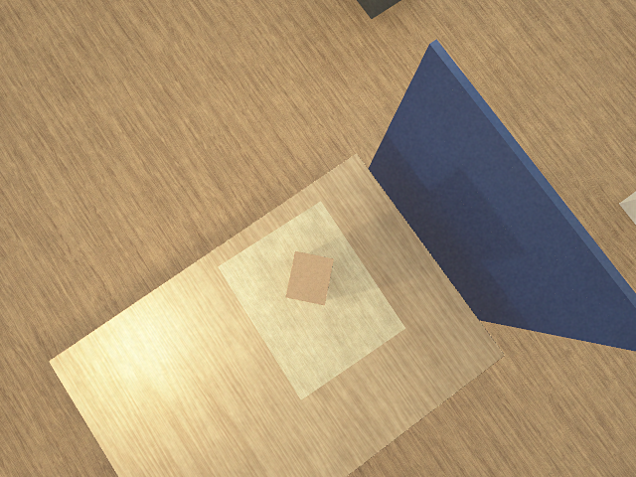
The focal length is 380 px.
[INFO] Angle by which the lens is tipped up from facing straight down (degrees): 7
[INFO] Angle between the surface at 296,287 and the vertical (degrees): 90
